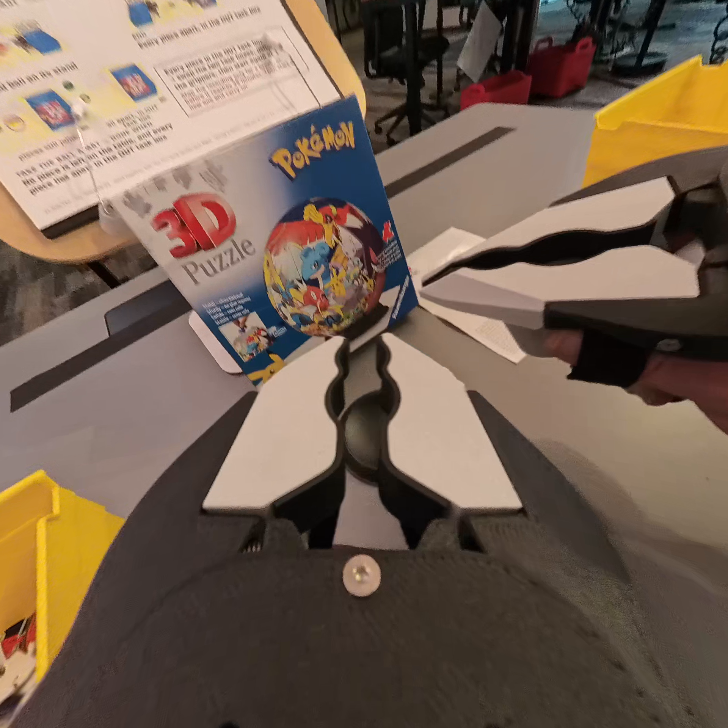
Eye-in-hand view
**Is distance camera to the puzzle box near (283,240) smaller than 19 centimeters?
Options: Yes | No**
No

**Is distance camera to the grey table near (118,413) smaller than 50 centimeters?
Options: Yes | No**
Yes

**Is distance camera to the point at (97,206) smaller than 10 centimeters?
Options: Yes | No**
No

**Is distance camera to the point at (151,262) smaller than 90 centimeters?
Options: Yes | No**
No

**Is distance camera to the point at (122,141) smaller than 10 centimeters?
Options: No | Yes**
No

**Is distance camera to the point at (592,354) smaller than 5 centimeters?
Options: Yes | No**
No

